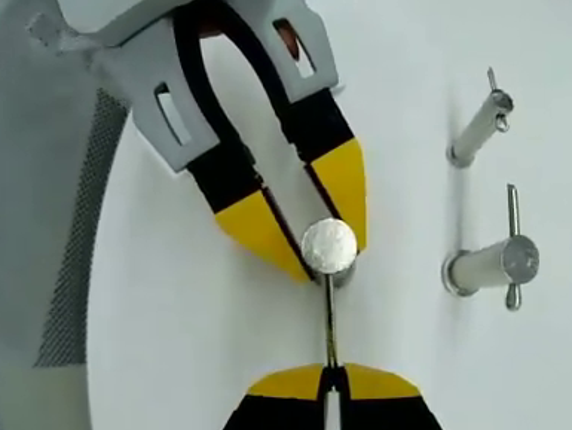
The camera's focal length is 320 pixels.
the surface at <468, 213> depth from viewpoint: 16.2 centimetres
lens-to-surface at <437, 345> distance: 14.6 centimetres
depth of the surface at <456, 243>: 15.9 centimetres
camera range to the surface at <554, 82>: 17.6 centimetres
estimated depth of the surface at <63, 235>: 21.0 centimetres
estimated 3D distance, the surface at <456, 243> to the surface at <234, 395>: 15.4 centimetres
